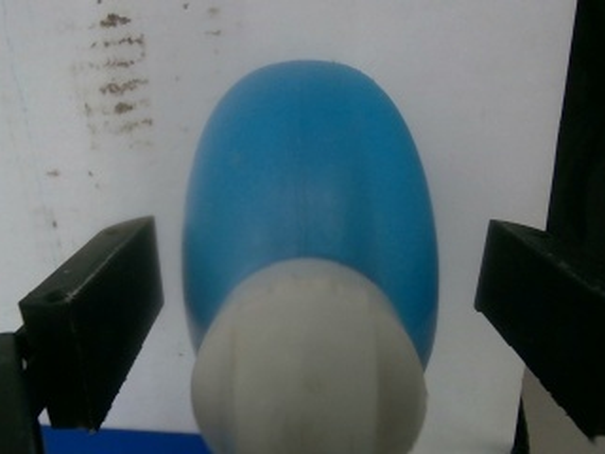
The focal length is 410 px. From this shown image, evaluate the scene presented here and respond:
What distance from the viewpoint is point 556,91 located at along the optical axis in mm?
222

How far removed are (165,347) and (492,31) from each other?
0.872 feet

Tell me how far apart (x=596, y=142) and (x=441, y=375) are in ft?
0.812

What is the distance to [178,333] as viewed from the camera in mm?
265

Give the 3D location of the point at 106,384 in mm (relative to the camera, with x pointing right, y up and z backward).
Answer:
(-38, -31, -78)

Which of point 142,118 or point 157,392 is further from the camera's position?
point 157,392

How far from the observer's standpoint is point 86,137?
0.231 m

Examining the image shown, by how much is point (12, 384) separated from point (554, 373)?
0.093m

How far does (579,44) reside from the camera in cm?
39.3

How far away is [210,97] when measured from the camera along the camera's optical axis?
0.738ft

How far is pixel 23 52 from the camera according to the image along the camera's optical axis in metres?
0.219

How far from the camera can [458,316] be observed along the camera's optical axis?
10.15 inches

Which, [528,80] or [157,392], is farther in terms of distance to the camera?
[157,392]

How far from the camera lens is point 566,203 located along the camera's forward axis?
364mm

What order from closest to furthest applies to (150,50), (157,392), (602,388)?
(602,388) → (150,50) → (157,392)

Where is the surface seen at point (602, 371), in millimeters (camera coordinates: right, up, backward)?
(50, -24, -71)

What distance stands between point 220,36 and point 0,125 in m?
0.141

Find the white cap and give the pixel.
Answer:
(311, 364)
